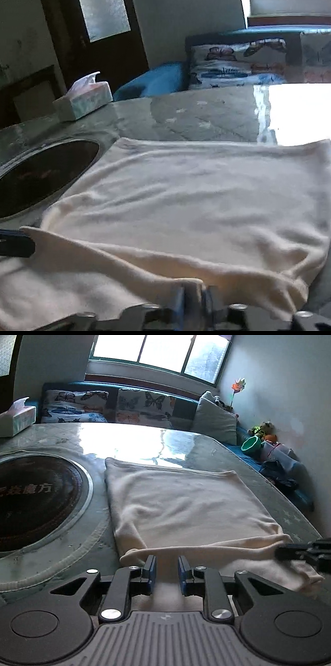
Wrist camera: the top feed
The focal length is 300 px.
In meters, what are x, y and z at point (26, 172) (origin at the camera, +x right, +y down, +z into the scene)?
(-0.238, 0.003, 0.475)

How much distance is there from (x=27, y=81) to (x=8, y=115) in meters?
0.647

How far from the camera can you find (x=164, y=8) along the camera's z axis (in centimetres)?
191.1

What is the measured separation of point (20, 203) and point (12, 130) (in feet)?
1.824

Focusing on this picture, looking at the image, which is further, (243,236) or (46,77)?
(46,77)

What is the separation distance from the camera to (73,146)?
50.8 centimetres

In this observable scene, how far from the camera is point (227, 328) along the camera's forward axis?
0.086m

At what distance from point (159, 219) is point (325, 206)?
136 millimetres

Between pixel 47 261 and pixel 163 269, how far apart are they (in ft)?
0.302

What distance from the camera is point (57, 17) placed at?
2.313 meters

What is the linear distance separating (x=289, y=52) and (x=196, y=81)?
0.596 m

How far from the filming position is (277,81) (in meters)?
1.549

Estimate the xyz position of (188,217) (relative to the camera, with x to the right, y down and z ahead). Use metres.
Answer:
(0.018, 0.042, 0.241)

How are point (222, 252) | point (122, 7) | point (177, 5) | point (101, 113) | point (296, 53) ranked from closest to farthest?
point (222, 252) < point (101, 113) < point (296, 53) < point (177, 5) < point (122, 7)

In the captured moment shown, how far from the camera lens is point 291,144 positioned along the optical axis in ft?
1.084

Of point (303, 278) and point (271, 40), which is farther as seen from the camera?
point (271, 40)

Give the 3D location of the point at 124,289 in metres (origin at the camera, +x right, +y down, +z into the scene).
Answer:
(-0.025, 0.071, 0.161)

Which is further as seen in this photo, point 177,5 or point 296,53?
point 177,5

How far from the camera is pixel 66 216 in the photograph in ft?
0.945

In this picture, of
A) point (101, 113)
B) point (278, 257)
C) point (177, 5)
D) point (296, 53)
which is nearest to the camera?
point (278, 257)

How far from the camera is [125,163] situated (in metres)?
0.363

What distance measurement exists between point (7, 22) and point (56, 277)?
119.55 inches

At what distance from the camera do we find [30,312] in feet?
0.525
